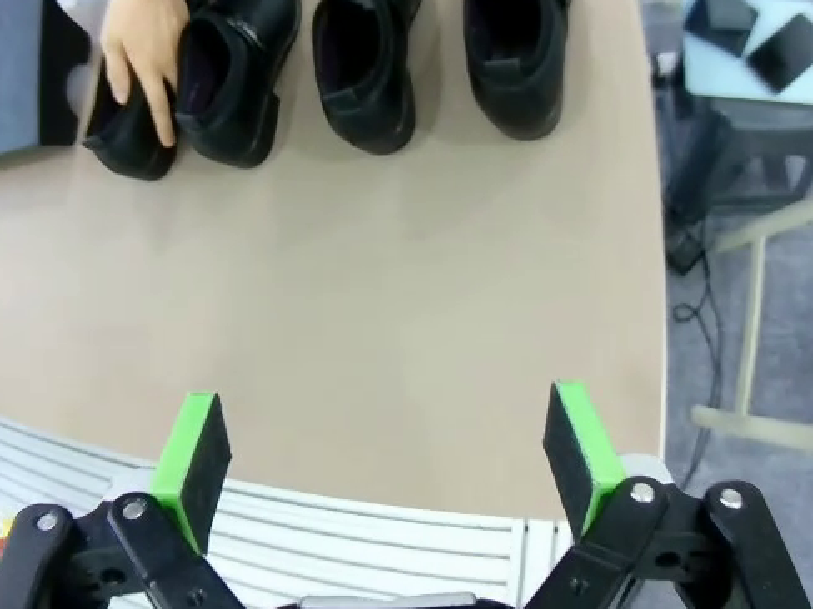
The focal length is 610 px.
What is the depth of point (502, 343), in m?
0.462
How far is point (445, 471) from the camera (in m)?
0.456
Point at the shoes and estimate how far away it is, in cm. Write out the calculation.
Pixel: (369, 39)
Endpoints: (312, 24), (408, 30)
Size in pixels = sqrt((408 - 312)^2 + (30 - 24)^2) = 96 px
Real size: about 8.1 cm
Distance = focal length * real size / size in pixels = 610 * 8.1 / 96 = 51.5 cm
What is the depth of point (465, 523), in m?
0.567
